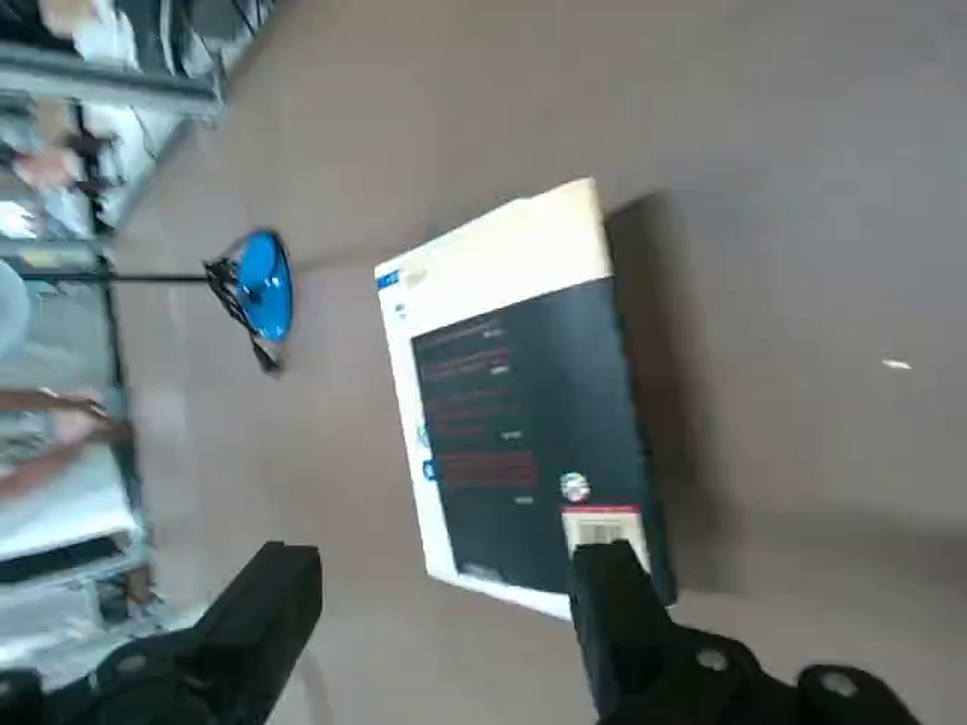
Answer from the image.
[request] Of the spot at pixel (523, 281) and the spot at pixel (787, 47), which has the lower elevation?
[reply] The spot at pixel (787, 47).
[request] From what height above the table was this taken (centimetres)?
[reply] 27.0 cm.
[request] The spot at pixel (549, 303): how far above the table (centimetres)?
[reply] 5.4 cm.
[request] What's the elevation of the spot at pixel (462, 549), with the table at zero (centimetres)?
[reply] 5.7 cm.
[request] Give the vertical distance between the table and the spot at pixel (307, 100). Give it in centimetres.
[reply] 0.0 cm.
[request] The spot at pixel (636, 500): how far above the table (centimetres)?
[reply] 5.0 cm.
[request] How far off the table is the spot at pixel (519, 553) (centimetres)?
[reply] 5.7 cm.
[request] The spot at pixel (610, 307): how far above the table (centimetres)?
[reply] 4.7 cm.
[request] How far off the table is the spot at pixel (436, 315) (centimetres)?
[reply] 5.3 cm.
